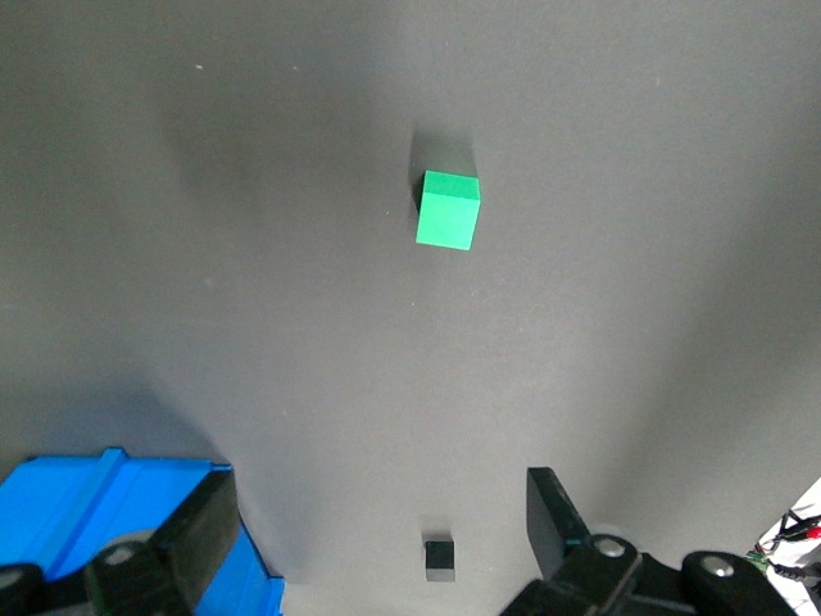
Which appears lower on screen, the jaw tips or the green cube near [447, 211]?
The jaw tips.

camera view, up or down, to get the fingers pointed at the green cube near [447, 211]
Up.

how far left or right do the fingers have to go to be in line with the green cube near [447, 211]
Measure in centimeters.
3.0 cm to the right.

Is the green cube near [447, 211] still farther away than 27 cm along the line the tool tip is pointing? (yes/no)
No.

